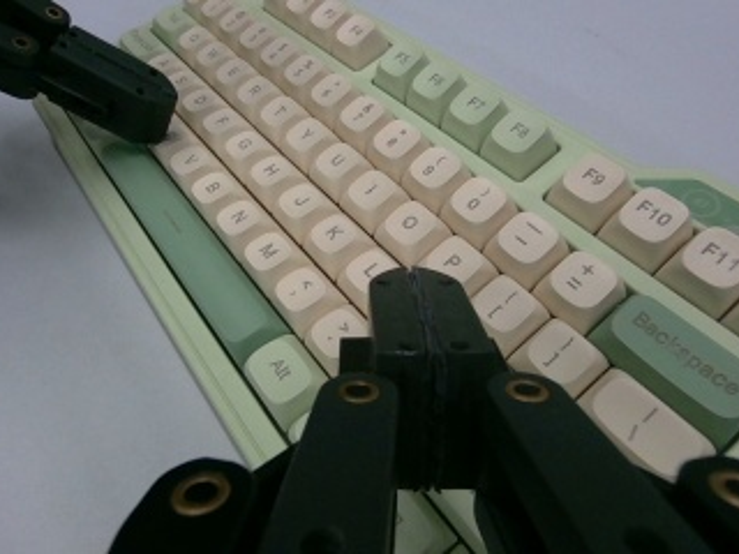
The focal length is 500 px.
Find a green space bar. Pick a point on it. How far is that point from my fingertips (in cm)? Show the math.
Where the fingertips would meet: at (406, 306), depth ≈ 11.2 cm
Green space bar: at (245, 324), depth ≈ 14.5 cm
Forward = object depth - fingertip depth = 14.5 - 11.2 = 3.3 cm
Right of the fingertips ≈ -4.4 cm
Down from the fingertips ≈ 0.7 cm
Distance = √(forward² + right² + down²) = √(3.3² + (-4.4)² + 0.7²) = 5.5 cm
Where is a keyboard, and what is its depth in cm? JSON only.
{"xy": [352, 162], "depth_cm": 16.9}
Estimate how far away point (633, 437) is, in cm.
11.0
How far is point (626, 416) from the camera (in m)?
0.113
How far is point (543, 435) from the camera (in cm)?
5.8
